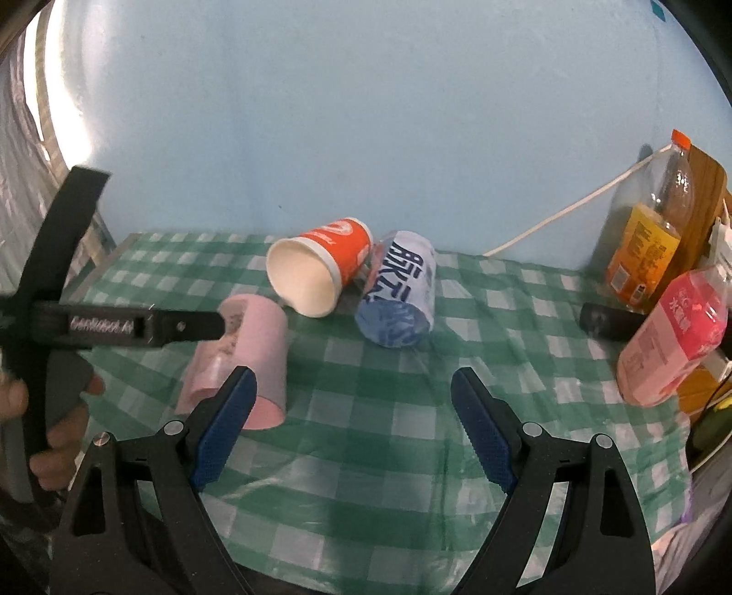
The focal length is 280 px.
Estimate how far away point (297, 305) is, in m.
0.303
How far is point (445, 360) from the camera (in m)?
0.252
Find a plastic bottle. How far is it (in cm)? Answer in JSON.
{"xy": [395, 312], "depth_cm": 23.1}
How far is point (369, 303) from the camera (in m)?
0.229
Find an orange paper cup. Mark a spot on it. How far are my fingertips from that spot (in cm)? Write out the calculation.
Where the fingertips would meet: pixel (358, 374), depth ≈ 12.9 cm
Orange paper cup: pixel (309, 267), depth ≈ 29.9 cm
Forward = object depth − fingertip depth = 29.9 − 12.9 = 17.0 cm
Right of the fingertips ≈ -5.2 cm
Down from the fingertips ≈ -6.8 cm
Straight-line distance = √(forward² + right² + down²) = √(17.0² + (-5.2)² + (-6.8)²) = 19.0 cm
